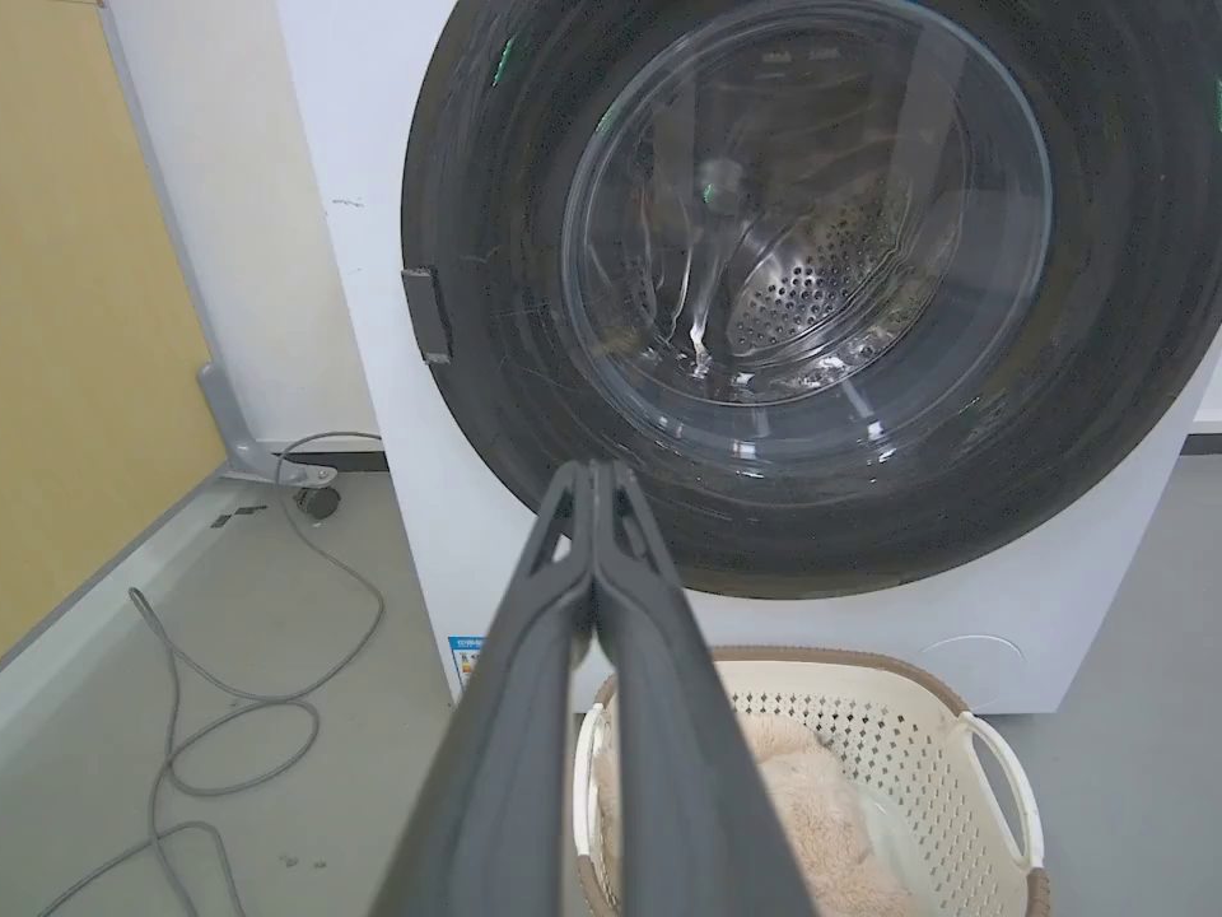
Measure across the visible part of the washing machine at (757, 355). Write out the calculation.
True size ≈ 55.1 cm
Opposite edges: (362, 355), (1208, 355)
Size in the image = 1208 - 362 = 846 px
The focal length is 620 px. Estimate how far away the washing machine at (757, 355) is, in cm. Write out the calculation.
Distance from the camera = focal length * true size / size in the image = 620 * 55.1 / 846 = 40.4 cm
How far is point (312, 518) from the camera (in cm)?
106.2
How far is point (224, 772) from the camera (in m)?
0.656
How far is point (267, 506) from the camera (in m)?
1.110
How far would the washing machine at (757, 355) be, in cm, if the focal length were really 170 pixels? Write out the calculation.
Distance from the camera = focal length * true size / size in the image = 170 * 55.1 / 846 = 11.1 cm
